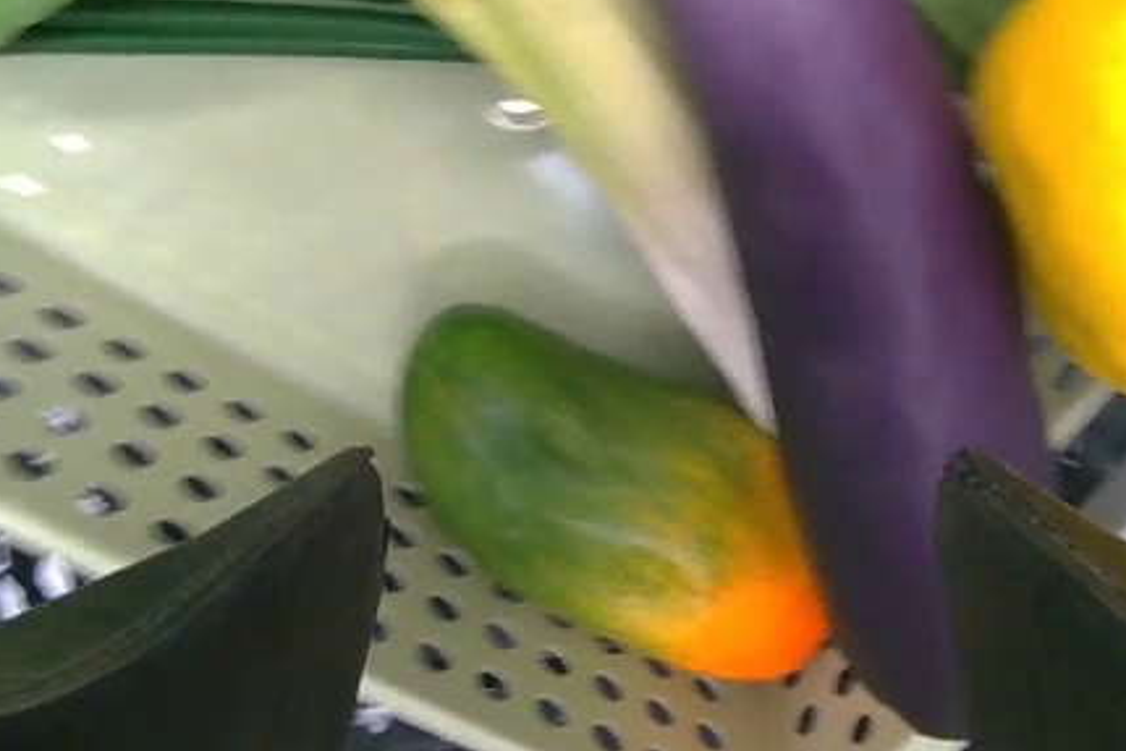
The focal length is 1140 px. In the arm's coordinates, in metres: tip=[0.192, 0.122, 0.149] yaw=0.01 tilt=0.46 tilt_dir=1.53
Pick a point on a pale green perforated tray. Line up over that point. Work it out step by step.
Pale green perforated tray: pixel (56, 281)
Spot straight below the gripper: (647, 263)
Offset right in the image ≈ -0.136 m
Offset up in the image ≈ -0.018 m
Image right, in the arm's axes = (cos(yaw), sin(yaw)) = (cos(0.01), sin(0.01)) = (1.000, 0.010)
Image up, in the arm's axes = (-sin(yaw), cos(yaw)) = (-0.010, 1.000)
Move = offset right × image right + offset up × image up = -0.136 × (1.000, 0.010) + (-0.018) × (-0.010, 1.000) = (-0.136, -0.019) m
New position = tip + move = (0.192, 0.122) + (-0.136, -0.019) = (0.056, 0.103) m
Length of the move = √((-0.136)² + (-0.019)²) = 0.137 m
Lined up before moving (within 0.02 m)? 0.137 ≥ 0.02, so no
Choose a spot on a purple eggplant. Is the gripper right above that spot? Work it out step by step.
Purple eggplant: pixel (868, 223)
Spot straight below the gripper: (647, 263)
Offset right in the image ≈ 0.032 m
Offset up in the image ≈ 0.024 m
Image right, in the arm's axes = (cos(yaw), sin(yaw)) = (cos(0.01), sin(0.01)) = (1.000, 0.010)
Image up, in the arm's axes = (-sin(yaw), cos(yaw)) = (-0.010, 1.000)
Move = offset right × image right + offset up × image up = 0.032 × (1.000, 0.010) + 0.024 × (-0.010, 1.000) = (0.032, 0.024) m
New position = tip + move = (0.192, 0.122) + (0.032, 0.024) = (0.224, 0.146) m
Length of the move = √(0.032² + 0.024²) = 0.040 m
Lined up (within 0.02 m)? 0.040 ≥ 0.02, so no
